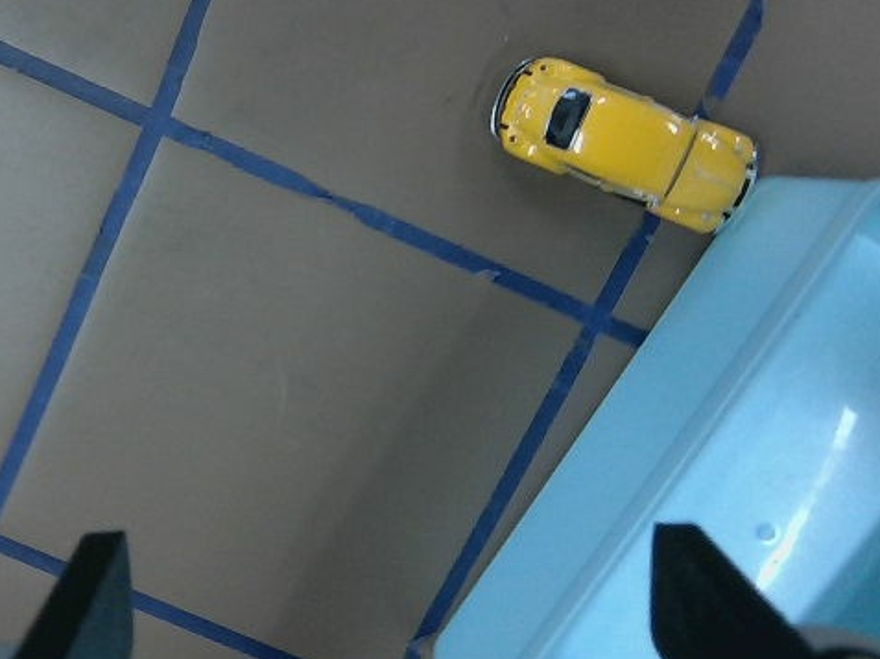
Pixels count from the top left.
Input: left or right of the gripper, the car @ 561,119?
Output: right
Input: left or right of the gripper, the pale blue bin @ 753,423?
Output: right
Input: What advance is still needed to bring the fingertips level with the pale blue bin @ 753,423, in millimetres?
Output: ~266 mm
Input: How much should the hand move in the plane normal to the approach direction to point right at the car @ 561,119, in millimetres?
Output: 93 mm to the right, then 85 mm up
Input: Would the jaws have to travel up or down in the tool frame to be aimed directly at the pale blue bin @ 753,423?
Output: down
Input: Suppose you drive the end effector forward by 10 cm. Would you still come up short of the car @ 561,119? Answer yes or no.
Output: yes
